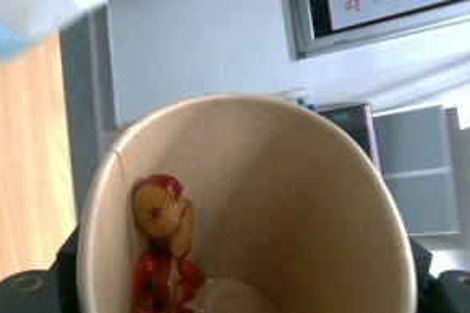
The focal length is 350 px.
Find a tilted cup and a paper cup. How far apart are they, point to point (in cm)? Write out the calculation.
Tilted cup: pixel (243, 244), depth ~ 14.0 cm
Paper cup: pixel (308, 226), depth ~ 10.8 cm
Difference across the image ~ 1.8 cm
Depth difference = 14.0 - 10.8 = 3.2 cm
Total distance = sqrt(difference across the image**2 + depth difference**2) = sqrt(1.8**2 + 3.2**2) = 3.7 cm
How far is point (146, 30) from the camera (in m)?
1.588
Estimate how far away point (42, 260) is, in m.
0.417
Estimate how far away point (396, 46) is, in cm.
126.7
